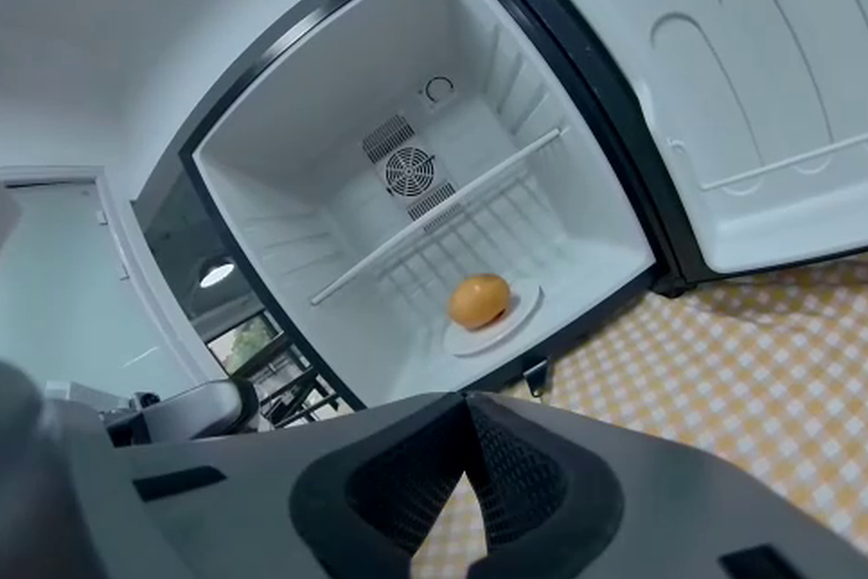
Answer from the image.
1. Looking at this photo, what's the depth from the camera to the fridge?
5.7 inches
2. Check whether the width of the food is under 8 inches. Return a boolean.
True
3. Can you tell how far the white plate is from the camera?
14.2 inches
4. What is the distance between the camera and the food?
13.3 inches
